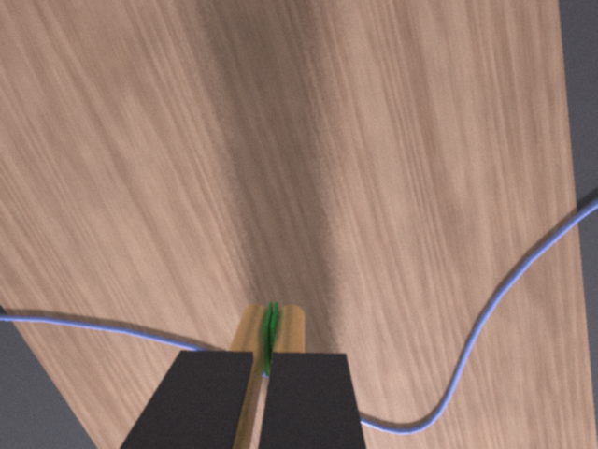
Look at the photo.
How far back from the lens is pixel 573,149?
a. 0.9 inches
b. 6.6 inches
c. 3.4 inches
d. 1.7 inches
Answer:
b.
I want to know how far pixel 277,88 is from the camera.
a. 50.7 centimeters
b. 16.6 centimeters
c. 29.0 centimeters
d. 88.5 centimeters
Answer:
b.
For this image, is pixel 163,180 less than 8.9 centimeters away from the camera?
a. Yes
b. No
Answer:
b.
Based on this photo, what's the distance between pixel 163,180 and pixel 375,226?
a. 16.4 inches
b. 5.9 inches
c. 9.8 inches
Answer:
b.
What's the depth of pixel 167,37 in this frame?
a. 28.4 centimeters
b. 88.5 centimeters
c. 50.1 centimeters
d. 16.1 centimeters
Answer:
d.
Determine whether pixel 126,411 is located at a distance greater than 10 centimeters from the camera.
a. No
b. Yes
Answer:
b.
